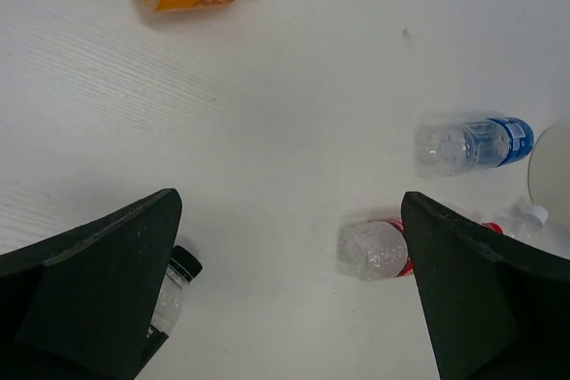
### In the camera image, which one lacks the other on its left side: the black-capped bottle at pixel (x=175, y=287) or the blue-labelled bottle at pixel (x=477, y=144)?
the black-capped bottle

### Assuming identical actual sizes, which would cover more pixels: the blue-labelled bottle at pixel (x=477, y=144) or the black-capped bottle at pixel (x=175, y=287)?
the black-capped bottle

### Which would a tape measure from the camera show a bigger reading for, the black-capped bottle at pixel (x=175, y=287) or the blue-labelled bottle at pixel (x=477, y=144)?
the blue-labelled bottle

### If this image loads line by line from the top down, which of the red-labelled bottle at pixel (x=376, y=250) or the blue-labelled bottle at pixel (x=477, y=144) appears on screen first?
the blue-labelled bottle

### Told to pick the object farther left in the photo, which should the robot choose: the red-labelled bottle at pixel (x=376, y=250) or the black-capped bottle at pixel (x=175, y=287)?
the black-capped bottle

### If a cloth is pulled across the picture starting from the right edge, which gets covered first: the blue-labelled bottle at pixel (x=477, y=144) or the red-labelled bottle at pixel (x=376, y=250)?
the blue-labelled bottle

